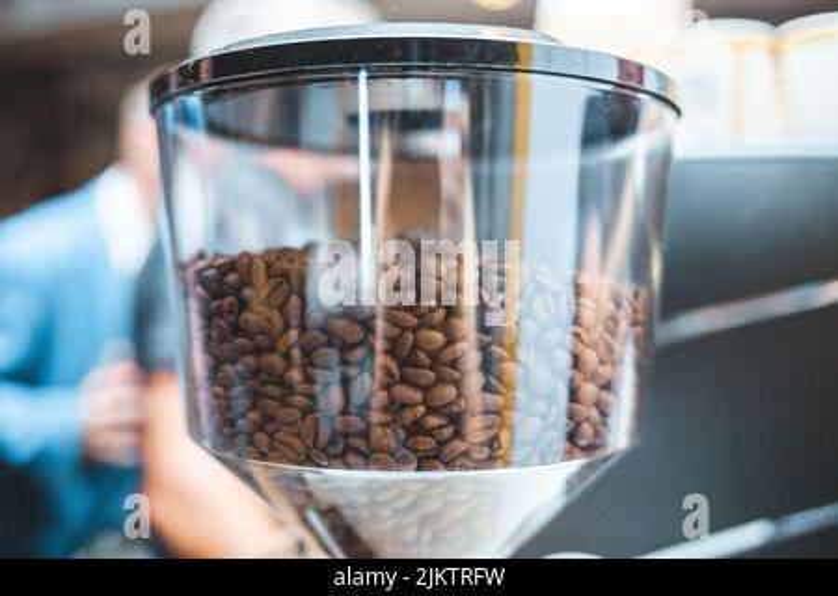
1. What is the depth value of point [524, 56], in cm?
46.9 centimetres
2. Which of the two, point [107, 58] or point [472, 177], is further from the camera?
point [107, 58]
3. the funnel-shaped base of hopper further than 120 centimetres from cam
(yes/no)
no
